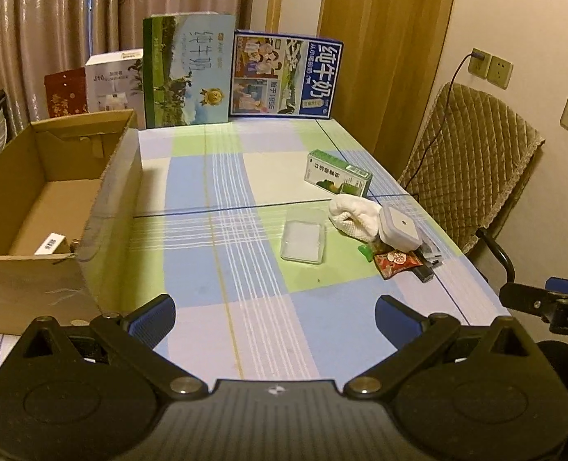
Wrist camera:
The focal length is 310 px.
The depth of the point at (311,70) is 709 millimetres.
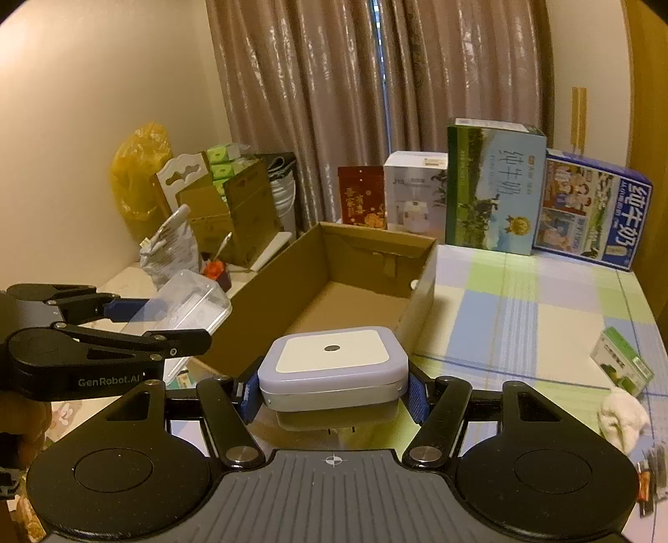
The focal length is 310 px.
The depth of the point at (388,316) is 520 millimetres.
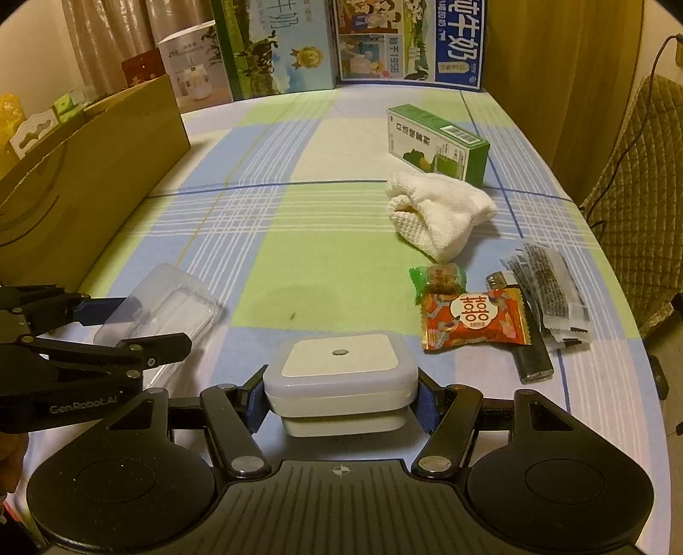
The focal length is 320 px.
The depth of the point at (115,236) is 301 millimetres.
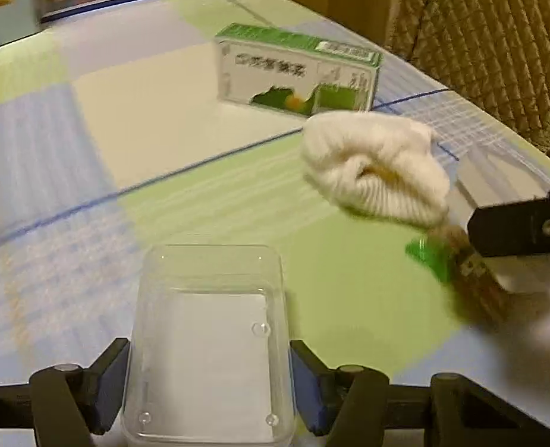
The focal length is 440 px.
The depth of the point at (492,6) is 661 millimetres.
